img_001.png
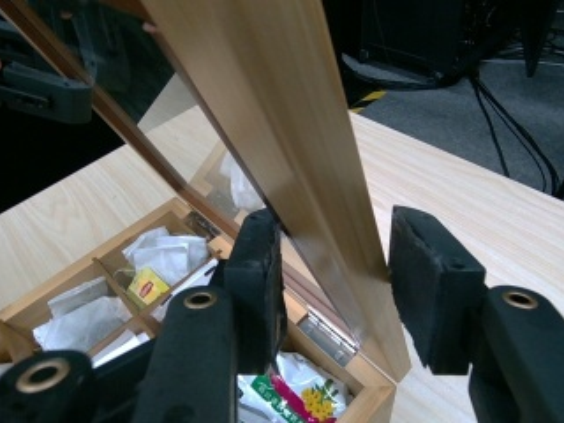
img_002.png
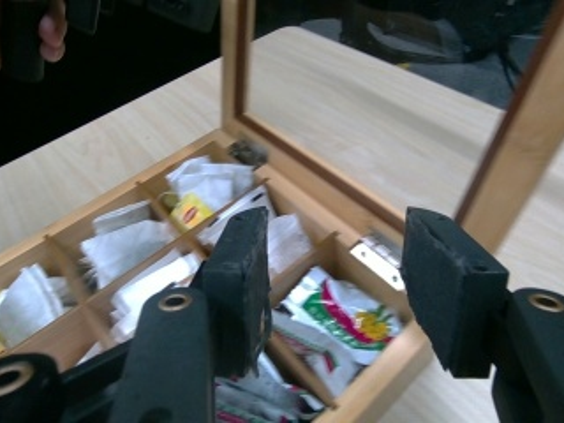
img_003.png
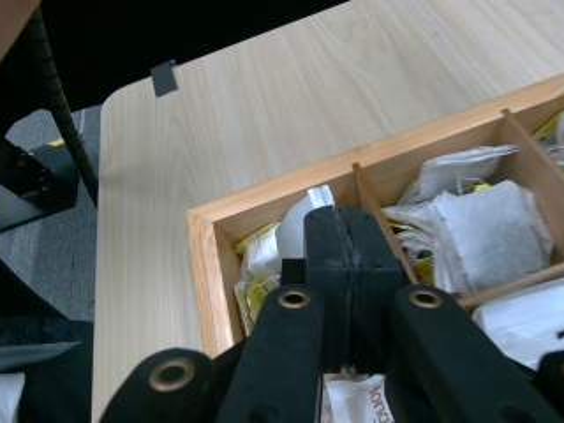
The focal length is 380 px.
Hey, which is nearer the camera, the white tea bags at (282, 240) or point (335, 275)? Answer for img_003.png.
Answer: point (335, 275)
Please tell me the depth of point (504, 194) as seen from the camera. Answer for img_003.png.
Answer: 15.0 cm
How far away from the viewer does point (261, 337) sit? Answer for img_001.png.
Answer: 7.6 cm
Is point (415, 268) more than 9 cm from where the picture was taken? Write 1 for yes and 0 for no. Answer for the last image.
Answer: 1
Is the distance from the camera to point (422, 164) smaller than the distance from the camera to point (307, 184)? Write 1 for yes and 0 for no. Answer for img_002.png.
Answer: 1
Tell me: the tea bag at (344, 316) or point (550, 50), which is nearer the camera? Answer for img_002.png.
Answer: point (550, 50)
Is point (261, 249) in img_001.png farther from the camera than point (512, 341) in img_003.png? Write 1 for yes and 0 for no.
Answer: 0
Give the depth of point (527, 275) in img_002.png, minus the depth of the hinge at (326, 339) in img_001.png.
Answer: 5.1 cm
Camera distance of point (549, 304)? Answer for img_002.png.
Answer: 6.4 cm
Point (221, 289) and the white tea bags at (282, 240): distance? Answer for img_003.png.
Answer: 3.3 cm
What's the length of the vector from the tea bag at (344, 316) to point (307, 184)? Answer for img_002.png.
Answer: 9.2 cm
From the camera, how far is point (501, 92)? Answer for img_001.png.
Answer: 155.8 cm
